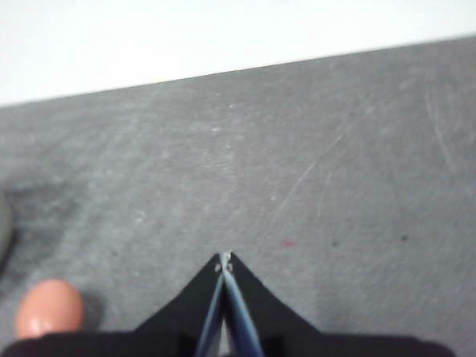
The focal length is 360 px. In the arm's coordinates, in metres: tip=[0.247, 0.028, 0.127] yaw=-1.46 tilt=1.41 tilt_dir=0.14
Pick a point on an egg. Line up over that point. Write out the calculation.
Egg: at (47, 308)
Going straight down, the gripper lands: below the image
Error right in the image ≈ -0.126 m
Error up in the image ≈ 0.059 m
Image right, in the arm's axes = (cos(yaw), sin(yaw)) = (cos(-1.46), sin(-1.46)) = (0.111, -0.994)
Image up, in the arm's axes = (-sin(yaw), cos(yaw)) = (0.994, 0.111)
Move = error right × image right + error up × image up = -0.126 × (0.111, -0.994) + 0.059 × (0.994, 0.111) = (0.045, 0.132) m
New position = tip + move = (0.247, 0.028) + (0.045, 0.132) = (0.292, 0.160) m
Length of the move = √(0.045² + 0.132²) = 0.139 m
Already lined up (within 0.02 m)? 0.139 ≥ 0.02, so no
